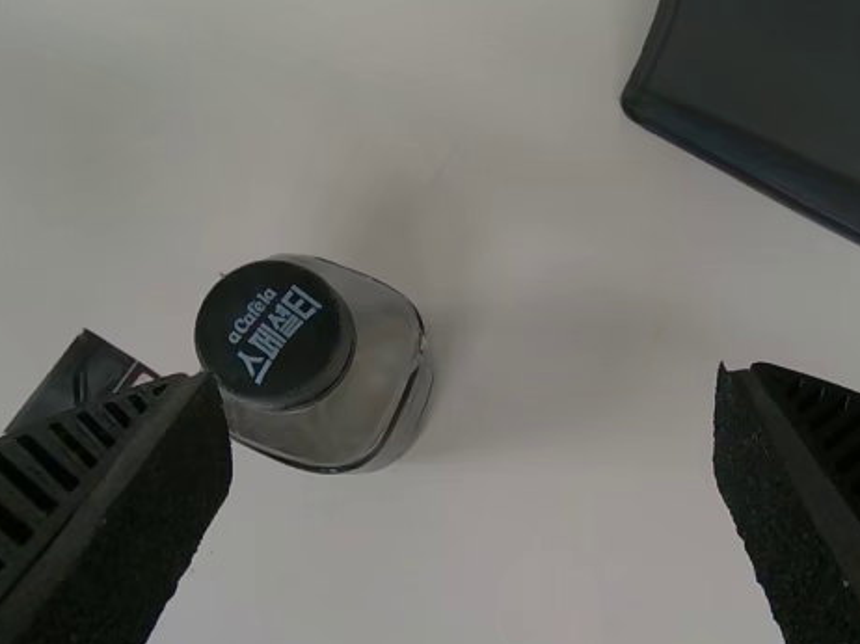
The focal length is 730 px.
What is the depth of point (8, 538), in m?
0.075
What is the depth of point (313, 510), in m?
0.343
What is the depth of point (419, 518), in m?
0.344
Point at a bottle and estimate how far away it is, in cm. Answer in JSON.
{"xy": [371, 384], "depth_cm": 22.5}
